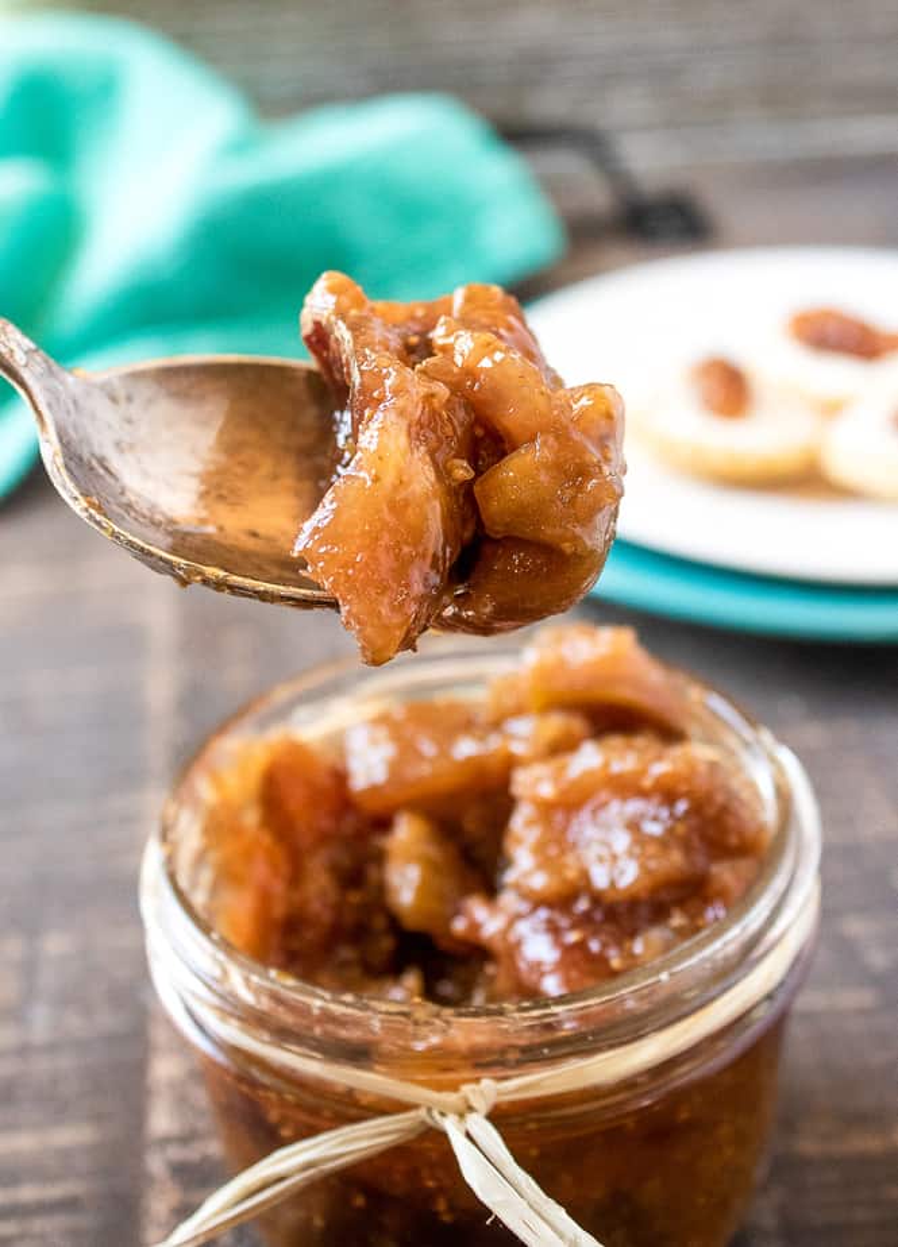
Would you say the jam-filled cookie near 731,425 or the jar mouth is farther from the camera?
Answer: the jam-filled cookie
Would you say the spot at 212,532 or the spot at 358,690 is farther from the camera?
Answer: the spot at 358,690
Would you say the spot at 820,999 or the spot at 551,879 is farther from the camera?
Answer: the spot at 820,999
How far is the jam-filled cookie near 731,425 from the jar mouth near 530,1015 in millimetres? Roughly is fine.
Answer: 233 mm
Measure the spot at 820,999 to the spot at 551,879, straight line. Report lengths in millimetres. Roughly is fine.
Answer: 67 mm
